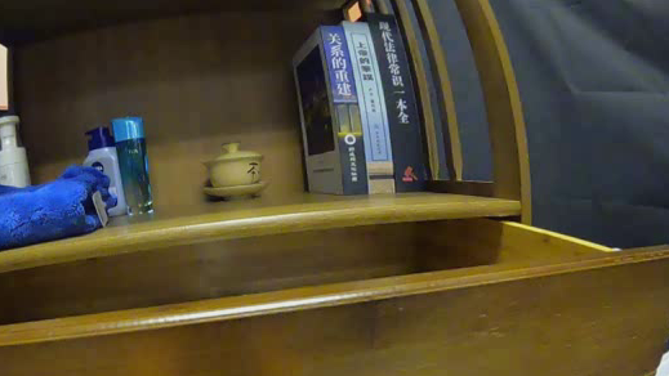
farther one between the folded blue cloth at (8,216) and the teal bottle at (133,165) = The teal bottle
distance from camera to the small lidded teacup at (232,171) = 56.4 cm
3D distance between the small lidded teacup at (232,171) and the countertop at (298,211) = 27.3 cm
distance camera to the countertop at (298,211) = 31.8 cm
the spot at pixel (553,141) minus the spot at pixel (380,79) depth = 65.3 cm
